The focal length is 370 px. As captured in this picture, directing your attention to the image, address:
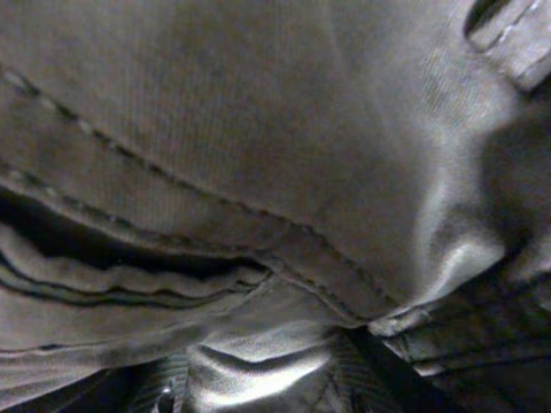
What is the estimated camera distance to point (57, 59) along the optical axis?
0.05 meters

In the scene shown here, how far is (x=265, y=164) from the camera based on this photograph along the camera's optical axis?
0.223 ft

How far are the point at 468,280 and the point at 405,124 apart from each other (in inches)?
1.90

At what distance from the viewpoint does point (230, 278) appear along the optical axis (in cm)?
7.5

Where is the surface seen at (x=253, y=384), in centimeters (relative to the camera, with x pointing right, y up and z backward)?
(-0.6, -5.1, -10.5)

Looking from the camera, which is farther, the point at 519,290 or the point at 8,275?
the point at 519,290

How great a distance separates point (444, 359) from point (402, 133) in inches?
2.69

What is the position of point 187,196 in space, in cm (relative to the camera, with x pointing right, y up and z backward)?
(-1.6, 0.2, -6.5)

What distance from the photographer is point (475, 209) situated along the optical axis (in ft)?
0.28

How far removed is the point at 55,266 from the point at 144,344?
0.02 metres

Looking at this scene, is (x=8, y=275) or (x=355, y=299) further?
(x=355, y=299)

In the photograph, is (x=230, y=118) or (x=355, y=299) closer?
(x=230, y=118)

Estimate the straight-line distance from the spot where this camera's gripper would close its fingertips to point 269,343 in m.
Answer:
0.002

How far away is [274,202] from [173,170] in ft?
0.07

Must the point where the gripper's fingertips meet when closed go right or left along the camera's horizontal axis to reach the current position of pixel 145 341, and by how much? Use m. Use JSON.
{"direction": "left", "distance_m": 0.023}

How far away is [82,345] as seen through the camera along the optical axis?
71mm

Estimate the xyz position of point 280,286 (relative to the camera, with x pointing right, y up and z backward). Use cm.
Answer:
(0.1, -1.7, -8.1)

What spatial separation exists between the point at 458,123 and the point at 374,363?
0.05m

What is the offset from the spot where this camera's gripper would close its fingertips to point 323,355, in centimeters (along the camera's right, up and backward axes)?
(1.7, -0.6, -0.8)

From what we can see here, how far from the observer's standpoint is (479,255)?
0.09 m

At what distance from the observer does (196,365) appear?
0.325ft

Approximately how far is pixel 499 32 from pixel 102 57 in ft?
0.22

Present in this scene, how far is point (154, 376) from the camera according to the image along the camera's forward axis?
7.1 cm

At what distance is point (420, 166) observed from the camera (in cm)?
8.0
